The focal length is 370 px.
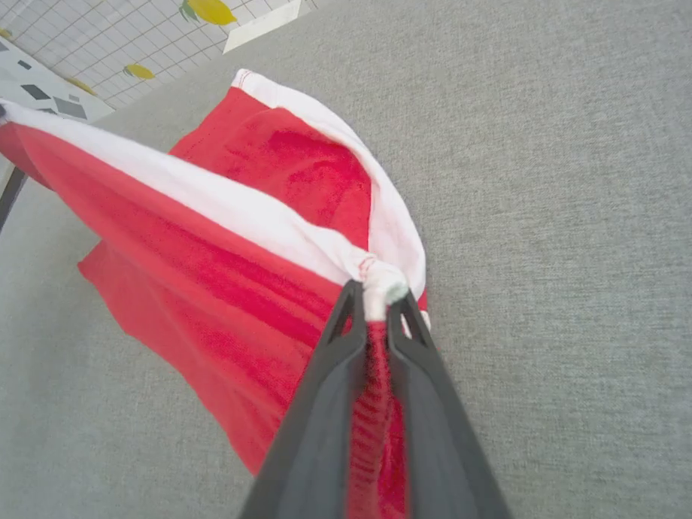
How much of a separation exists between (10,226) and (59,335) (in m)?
0.317

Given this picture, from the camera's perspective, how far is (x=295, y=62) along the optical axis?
1.010 ft

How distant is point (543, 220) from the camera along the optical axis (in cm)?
16.3

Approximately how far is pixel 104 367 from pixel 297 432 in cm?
29.2

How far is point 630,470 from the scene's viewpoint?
12.5 cm

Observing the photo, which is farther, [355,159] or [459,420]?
[355,159]

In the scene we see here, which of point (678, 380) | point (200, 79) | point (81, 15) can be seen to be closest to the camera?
point (678, 380)

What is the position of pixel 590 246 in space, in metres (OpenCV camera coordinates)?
(0.103, -0.005, 0.150)

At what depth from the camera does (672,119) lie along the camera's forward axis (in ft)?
0.494

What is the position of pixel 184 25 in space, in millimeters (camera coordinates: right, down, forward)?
(-386, -561, 893)

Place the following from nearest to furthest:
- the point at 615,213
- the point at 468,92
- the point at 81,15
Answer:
the point at 615,213 → the point at 468,92 → the point at 81,15

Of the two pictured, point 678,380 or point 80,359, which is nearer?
point 678,380

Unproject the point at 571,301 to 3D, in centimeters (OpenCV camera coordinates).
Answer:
(9.3, 1.7, 14.8)

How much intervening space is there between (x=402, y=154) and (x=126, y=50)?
3.587 feet

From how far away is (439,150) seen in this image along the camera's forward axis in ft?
0.661

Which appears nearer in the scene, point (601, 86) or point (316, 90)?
point (601, 86)

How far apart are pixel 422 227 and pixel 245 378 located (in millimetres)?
115

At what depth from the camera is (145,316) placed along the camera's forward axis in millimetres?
264

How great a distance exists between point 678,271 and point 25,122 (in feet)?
1.183

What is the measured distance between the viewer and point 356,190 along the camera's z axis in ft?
0.668

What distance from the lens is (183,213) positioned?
17.8cm

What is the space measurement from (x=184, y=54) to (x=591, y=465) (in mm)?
1162

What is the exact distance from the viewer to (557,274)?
0.153m
